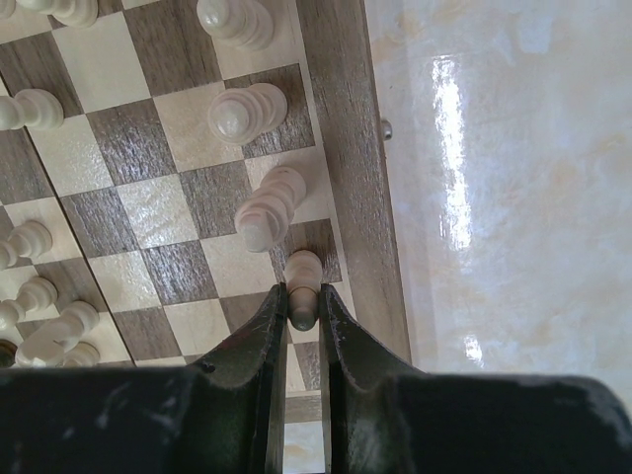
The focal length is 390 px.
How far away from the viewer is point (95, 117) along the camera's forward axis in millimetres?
156

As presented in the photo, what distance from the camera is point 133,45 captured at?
0.144 m

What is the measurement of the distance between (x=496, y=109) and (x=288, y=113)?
0.089 m

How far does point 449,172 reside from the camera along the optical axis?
177 mm

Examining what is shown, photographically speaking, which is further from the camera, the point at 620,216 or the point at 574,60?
the point at 620,216

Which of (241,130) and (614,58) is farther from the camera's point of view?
(614,58)

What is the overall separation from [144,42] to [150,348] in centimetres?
14.4

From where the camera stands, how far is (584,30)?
0.493ft

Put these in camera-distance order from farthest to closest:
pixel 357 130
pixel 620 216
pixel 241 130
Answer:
pixel 620 216 > pixel 357 130 > pixel 241 130

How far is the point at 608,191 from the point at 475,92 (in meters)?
0.077

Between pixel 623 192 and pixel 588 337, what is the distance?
80mm

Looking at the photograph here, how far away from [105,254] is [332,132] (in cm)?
12.0

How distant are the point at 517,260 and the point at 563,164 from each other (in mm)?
49

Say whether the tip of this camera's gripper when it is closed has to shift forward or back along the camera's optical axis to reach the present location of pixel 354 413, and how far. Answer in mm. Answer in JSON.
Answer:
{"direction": "back", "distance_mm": 101}

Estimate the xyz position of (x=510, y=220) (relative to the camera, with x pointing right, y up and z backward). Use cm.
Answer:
(9.2, 0.9, -18.2)

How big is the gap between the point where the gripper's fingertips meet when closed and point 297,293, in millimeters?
10

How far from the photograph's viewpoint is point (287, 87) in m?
0.146

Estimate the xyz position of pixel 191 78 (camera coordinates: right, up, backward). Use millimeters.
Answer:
(-48, 62, -147)

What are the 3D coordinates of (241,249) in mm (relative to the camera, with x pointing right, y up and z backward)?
(-33, -4, -173)

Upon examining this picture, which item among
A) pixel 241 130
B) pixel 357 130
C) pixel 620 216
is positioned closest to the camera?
pixel 241 130

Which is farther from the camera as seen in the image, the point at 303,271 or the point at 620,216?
the point at 620,216

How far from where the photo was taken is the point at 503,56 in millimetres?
156

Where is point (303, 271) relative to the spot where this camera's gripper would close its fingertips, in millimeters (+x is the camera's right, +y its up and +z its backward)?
(-1, 8, -7)

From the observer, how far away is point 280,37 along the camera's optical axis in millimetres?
139

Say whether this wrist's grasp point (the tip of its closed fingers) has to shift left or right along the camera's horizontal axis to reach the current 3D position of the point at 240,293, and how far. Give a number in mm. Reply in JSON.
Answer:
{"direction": "left", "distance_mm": 32}

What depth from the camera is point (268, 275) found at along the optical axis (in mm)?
177

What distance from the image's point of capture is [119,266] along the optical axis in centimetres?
18.2
